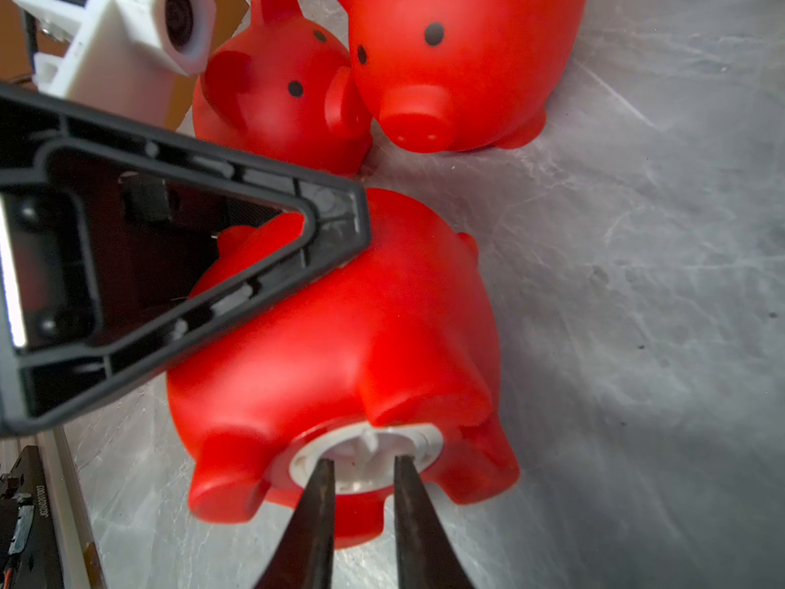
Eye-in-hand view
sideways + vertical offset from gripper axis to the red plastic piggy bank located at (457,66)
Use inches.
1.4 inches right and 4.0 inches up

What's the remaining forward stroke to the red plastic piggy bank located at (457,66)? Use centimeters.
approximately 8.7 centimeters

